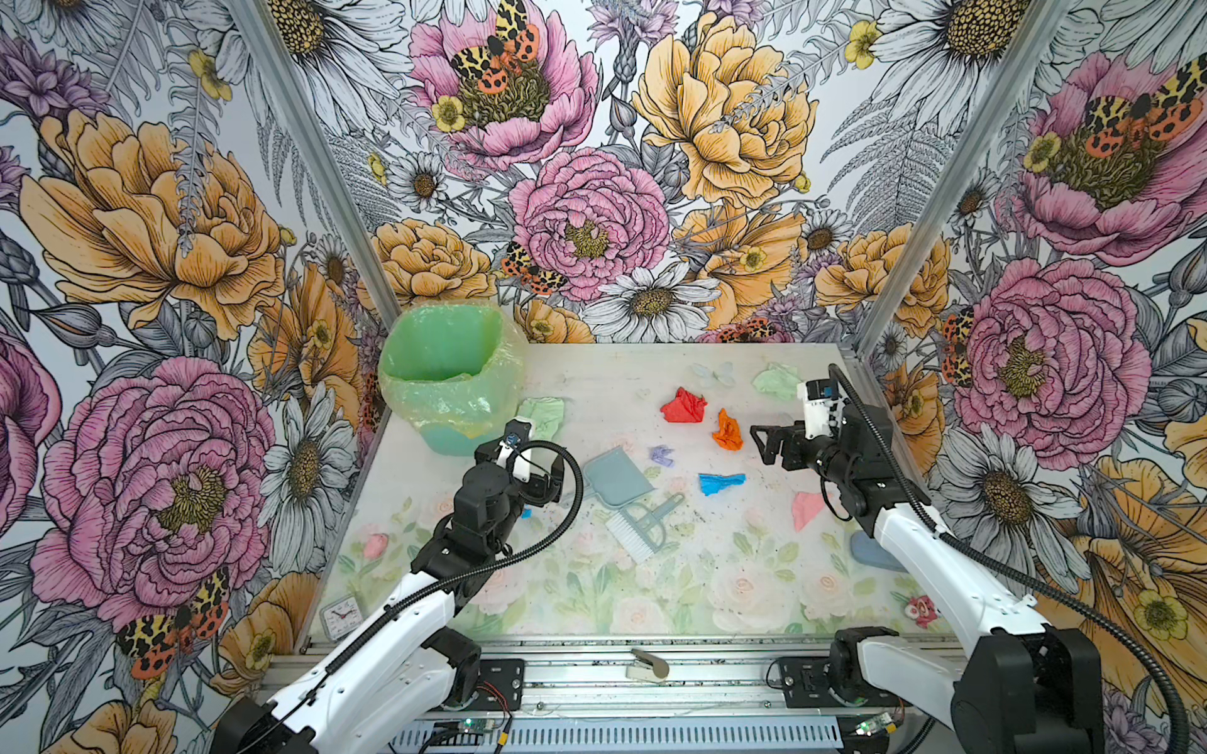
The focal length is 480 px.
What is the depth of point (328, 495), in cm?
92.2
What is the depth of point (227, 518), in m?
0.684
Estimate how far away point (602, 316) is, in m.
1.195
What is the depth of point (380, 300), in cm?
109.6
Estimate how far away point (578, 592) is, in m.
0.848
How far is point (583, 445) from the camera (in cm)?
104.3
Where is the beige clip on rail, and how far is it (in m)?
(650, 667), 0.754 m
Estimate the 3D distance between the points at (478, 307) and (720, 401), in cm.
58.2
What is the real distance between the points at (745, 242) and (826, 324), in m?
0.353
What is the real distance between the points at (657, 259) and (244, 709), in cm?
96.6
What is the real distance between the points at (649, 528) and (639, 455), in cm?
16.3
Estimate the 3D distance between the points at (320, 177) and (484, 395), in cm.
52.3
